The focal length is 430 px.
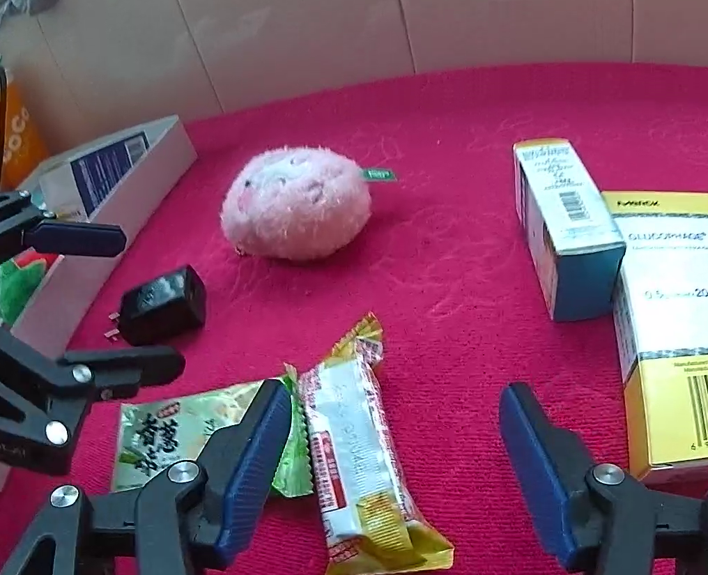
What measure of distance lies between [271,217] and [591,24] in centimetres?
30.3

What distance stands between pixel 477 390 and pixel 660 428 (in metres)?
0.063

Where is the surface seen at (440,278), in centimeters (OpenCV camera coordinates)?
(3.5, -0.4, 17.5)

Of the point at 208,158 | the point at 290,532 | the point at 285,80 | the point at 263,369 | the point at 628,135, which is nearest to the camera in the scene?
the point at 290,532

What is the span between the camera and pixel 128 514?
0.220 ft

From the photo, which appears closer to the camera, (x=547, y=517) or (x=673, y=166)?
(x=547, y=517)

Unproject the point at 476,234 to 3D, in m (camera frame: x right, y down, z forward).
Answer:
(0.055, -0.024, 0.186)

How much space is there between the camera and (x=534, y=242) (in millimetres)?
155

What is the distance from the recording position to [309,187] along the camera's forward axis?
0.581 feet

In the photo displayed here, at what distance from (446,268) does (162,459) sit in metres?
0.137

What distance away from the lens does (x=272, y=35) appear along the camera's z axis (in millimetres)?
329

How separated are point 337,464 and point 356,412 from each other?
1.6cm

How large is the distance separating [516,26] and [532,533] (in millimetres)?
346

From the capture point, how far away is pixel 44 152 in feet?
1.366

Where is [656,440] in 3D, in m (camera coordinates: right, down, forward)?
(0.078, 0.041, 0.086)

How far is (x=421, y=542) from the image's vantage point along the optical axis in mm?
93

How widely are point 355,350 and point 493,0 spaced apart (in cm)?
30.3

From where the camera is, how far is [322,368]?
13.5 cm

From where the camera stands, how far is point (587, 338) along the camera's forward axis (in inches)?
5.35

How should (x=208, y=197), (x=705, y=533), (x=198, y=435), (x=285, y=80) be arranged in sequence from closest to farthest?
(x=705, y=533) → (x=198, y=435) → (x=208, y=197) → (x=285, y=80)

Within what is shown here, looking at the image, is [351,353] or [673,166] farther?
[673,166]

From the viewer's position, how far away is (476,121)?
9.97 inches

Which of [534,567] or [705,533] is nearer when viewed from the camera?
[705,533]
